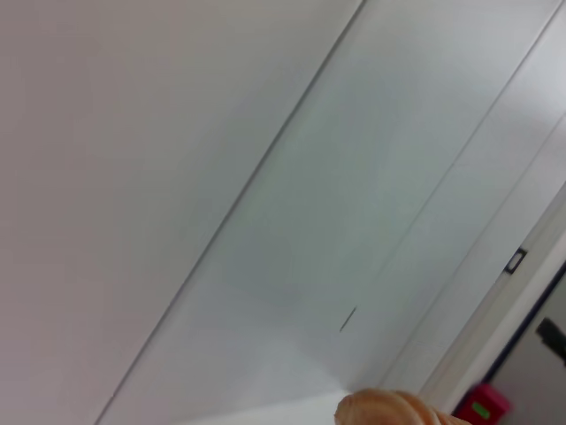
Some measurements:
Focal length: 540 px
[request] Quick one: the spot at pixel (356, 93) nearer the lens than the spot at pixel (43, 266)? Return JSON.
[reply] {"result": false}
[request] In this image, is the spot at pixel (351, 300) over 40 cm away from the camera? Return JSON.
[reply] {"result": true}
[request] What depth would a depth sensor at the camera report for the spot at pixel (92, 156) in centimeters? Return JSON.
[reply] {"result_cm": 32.2}
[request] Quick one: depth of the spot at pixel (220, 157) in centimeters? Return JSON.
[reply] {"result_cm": 40.2}
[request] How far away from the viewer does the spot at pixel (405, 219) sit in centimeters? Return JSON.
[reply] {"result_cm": 71.8}
